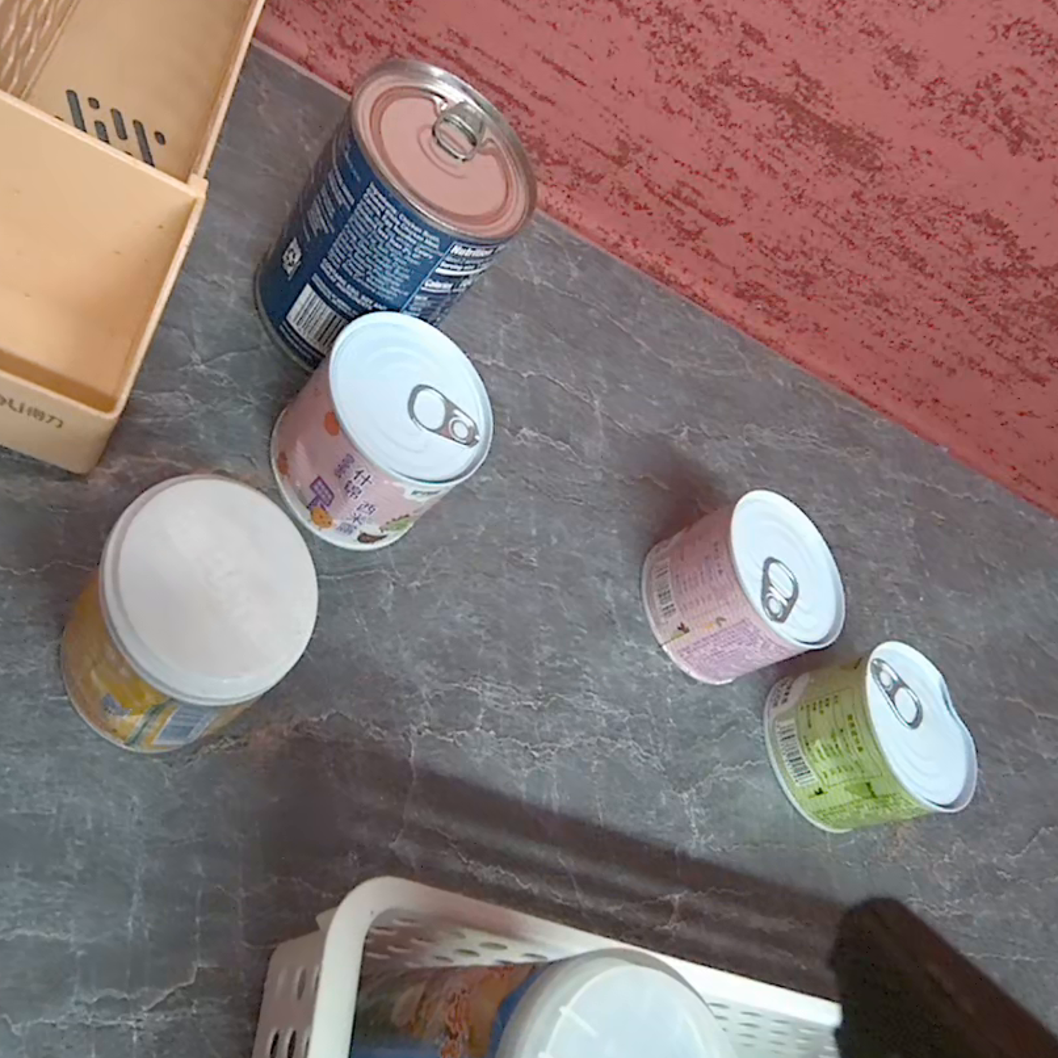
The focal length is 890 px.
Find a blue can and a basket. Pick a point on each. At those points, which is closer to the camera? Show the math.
Blue can: at (414, 204), depth: about 33.4 cm
Basket: at (397, 926), depth: about 24.3 cm
Depths: 24.3 < 33.4
Answer: basket
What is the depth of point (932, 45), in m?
0.487
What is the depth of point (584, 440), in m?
0.490
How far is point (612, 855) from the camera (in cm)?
38.1
